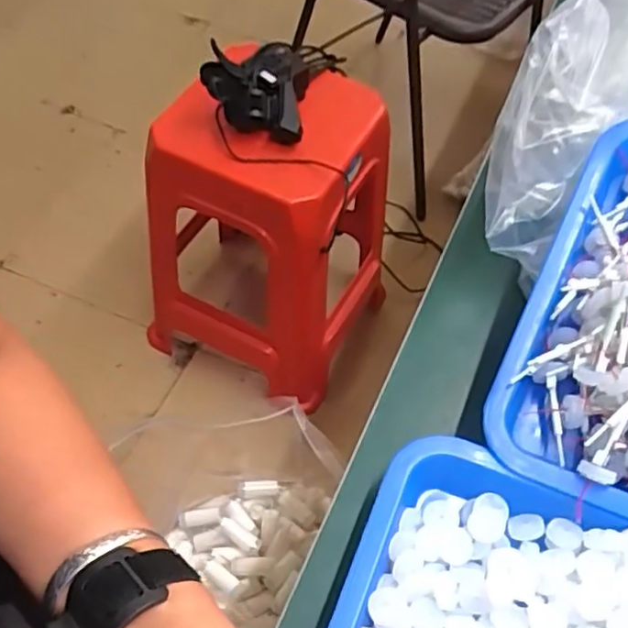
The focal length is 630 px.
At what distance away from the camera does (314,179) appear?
3.146ft

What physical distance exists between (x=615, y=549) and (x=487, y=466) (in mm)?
83

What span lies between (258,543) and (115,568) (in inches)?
16.56

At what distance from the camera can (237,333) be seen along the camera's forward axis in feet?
3.775

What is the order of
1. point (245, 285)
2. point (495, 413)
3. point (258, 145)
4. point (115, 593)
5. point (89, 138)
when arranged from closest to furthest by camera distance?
point (115, 593) < point (495, 413) < point (258, 145) < point (245, 285) < point (89, 138)

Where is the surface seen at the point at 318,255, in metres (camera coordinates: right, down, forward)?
(0.006, -0.082, 1.016)

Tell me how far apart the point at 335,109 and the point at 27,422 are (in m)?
0.930

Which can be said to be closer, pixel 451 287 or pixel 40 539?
pixel 40 539

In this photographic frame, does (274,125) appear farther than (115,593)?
Yes

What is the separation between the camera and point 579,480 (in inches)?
14.16

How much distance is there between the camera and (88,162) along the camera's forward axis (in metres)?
1.760

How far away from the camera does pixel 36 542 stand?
0.272 m

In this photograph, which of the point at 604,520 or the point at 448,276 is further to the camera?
the point at 448,276

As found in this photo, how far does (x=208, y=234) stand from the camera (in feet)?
4.641

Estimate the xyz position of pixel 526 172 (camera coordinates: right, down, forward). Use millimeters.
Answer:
(150, -94, 481)

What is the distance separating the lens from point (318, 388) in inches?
46.60

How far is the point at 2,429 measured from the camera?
298mm

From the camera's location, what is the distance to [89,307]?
1.340 metres

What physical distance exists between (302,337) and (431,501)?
0.766 m

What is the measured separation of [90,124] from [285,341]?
952 millimetres

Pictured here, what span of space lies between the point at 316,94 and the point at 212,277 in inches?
23.08

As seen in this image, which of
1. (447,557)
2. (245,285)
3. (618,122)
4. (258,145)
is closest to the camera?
(447,557)

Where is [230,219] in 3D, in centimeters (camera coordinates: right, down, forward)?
(-12.7, -13.3, 99.4)
